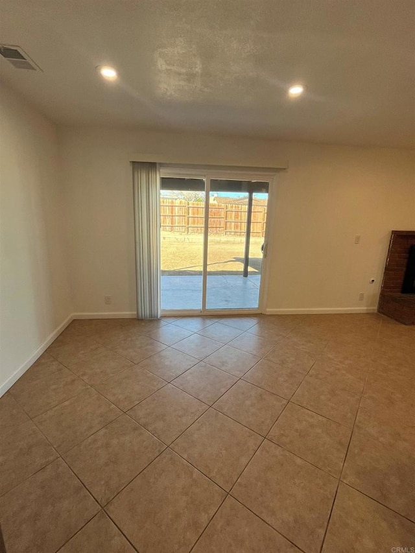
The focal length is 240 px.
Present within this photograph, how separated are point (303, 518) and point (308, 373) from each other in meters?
1.32

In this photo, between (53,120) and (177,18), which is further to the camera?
(53,120)

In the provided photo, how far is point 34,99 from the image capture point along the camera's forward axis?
225 cm

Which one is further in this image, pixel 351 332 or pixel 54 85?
pixel 351 332

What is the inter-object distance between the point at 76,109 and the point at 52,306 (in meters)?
2.14

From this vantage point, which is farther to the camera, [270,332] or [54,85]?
[270,332]

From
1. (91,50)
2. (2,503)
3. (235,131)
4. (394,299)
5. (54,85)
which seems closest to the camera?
(2,503)

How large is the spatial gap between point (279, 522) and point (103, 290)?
309 centimetres

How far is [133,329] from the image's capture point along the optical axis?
3236 mm

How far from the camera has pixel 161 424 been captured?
1.76 metres

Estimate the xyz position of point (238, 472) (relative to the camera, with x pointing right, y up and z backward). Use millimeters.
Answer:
(184, -1152, -1432)

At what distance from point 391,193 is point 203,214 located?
2.86m

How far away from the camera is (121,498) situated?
1286 millimetres

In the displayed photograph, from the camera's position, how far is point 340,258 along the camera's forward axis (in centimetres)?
384

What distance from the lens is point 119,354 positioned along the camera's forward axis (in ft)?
8.68

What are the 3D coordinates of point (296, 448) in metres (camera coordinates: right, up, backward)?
(0.58, -1.13, -1.60)

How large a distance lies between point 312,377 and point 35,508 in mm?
2190

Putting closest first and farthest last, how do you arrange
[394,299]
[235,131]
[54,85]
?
[54,85] < [235,131] < [394,299]

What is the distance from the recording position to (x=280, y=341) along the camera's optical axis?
304 centimetres

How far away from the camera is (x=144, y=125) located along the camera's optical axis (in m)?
2.88

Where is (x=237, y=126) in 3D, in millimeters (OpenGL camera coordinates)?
(348, 1731, -2822)

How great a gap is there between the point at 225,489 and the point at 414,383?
2.06 metres

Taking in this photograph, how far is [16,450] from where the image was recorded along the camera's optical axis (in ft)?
5.01
